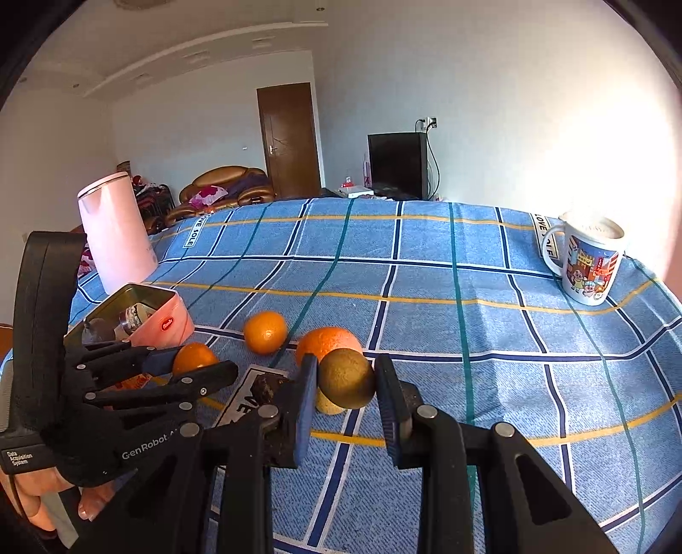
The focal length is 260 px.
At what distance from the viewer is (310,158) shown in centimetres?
399.7

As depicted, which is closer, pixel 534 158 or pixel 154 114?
pixel 534 158

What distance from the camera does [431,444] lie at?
2.45 inches

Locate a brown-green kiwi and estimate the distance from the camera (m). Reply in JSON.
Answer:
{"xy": [348, 377], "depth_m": 0.105}

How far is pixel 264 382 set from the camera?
0.152 meters

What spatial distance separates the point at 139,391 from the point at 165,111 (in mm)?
4727

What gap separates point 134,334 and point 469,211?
44.3 centimetres

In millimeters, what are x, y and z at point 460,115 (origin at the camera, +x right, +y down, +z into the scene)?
(651, -992, 1104)

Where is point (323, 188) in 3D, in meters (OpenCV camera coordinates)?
(-0.356, -1.833, 4.310)

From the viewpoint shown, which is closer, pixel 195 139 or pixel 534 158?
pixel 534 158

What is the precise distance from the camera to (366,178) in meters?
2.290

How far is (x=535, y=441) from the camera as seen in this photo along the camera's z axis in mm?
117

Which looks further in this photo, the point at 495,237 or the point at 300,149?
the point at 300,149

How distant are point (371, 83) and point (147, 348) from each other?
2605 millimetres

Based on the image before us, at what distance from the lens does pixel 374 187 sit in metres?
2.069

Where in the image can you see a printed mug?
[590, 264]

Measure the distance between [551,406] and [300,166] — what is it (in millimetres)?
4554

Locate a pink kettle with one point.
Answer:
(117,232)

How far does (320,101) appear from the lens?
3.285 meters

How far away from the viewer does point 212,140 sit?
3.218m
